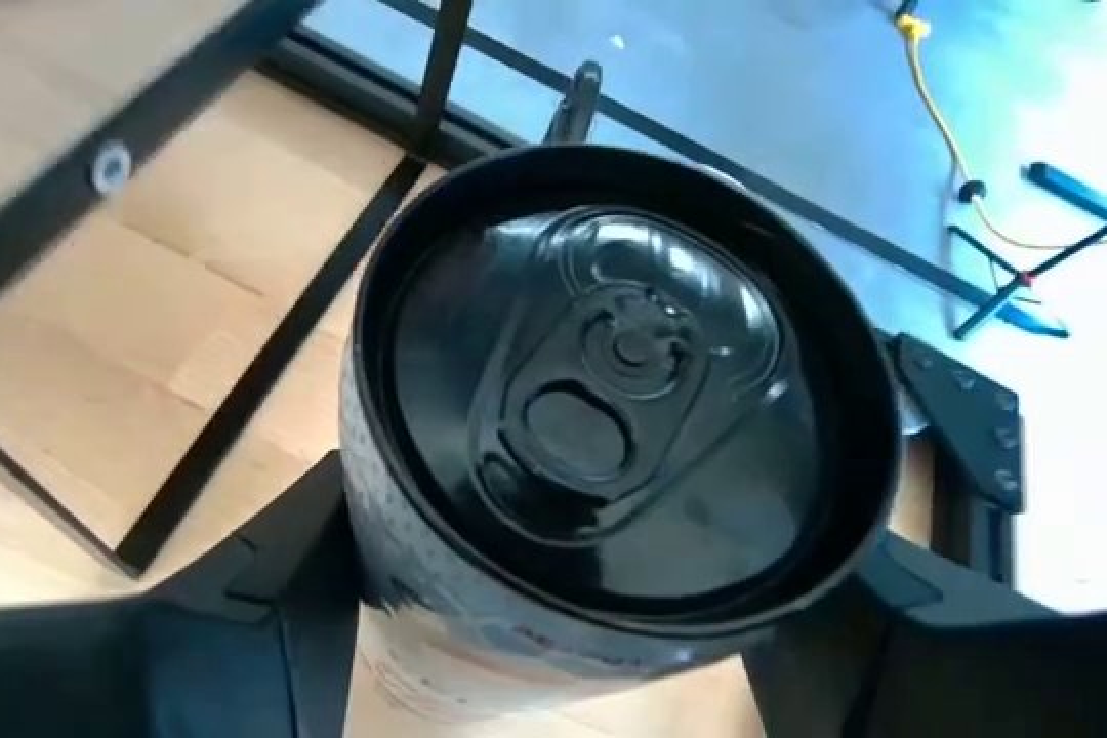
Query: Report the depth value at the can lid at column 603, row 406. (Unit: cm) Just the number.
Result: 7.0
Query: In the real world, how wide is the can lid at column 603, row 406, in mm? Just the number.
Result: 46
